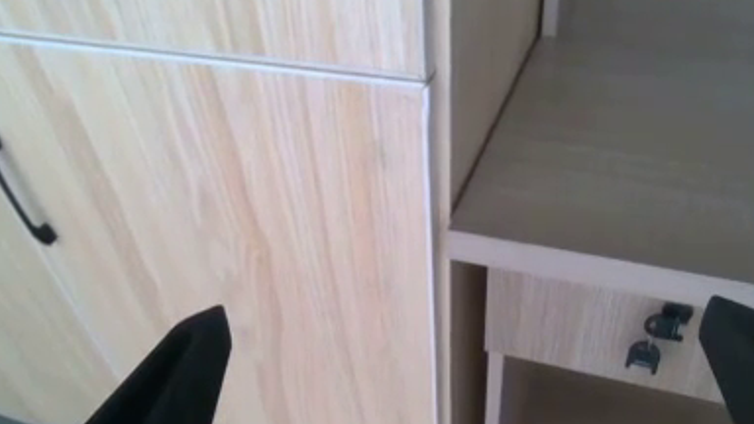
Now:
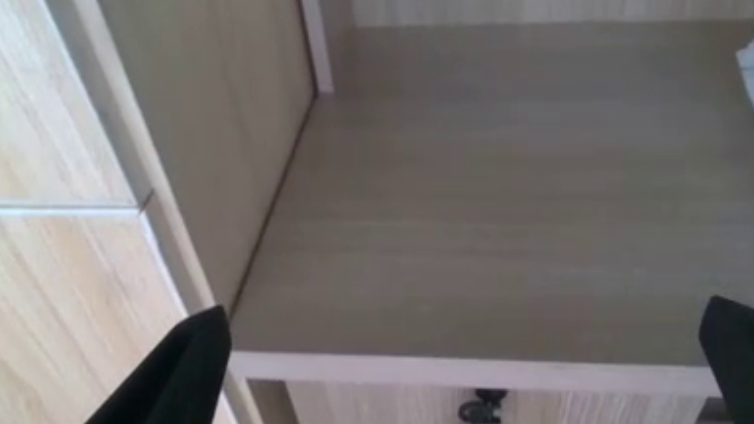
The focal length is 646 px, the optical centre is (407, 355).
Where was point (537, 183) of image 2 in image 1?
[747, 136]
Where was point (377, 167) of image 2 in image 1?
[593, 104]
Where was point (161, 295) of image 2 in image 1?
[414, 169]
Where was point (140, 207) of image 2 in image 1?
[425, 82]
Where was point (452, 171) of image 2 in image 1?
[664, 116]
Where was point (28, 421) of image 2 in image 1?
[253, 277]
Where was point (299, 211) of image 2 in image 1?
[518, 130]
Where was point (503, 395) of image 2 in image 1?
[691, 313]
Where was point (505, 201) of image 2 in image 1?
[715, 147]
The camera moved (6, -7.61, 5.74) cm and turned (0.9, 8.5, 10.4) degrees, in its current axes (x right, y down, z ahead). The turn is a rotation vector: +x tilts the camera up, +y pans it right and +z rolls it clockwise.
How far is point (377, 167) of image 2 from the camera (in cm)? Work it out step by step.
Same point in image 1: (593, 104)
Lens distortion: small
Without the rotation = (593, 104) rotated by (-0.9, -8.5, -10.4) degrees = (447, 102)
Disparity in x = 447 - 377 = 70 px
Pixels from centre = 447 - 407 = 40 px
Depth = (focal length * move right - pixels from centre * move ahead) / disparity = (646 * 6 - 40 * 5.74) / 70 = (3876 - 229.6) / 70 = 3646.4 / 70 = 52.1 cm
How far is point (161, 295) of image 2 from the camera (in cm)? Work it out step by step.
Same point in image 1: (414, 169)
Lens distortion: small
Without the rotation = (414, 169) rotated by (-0.9, -8.5, -10.4) degrees = (285, 188)
Disparity in x = 285 - 161 = 124 px
Pixels from centre = 285 - 407 = -122 px
Depth = (focal length * move right - pixels from centre * move ahead) / disparity = (646 * 6 - (-122) * 5.74) / 124 = (3876 - (-700.28)) / 124 = 4576.28 / 124 = 36.9 cm
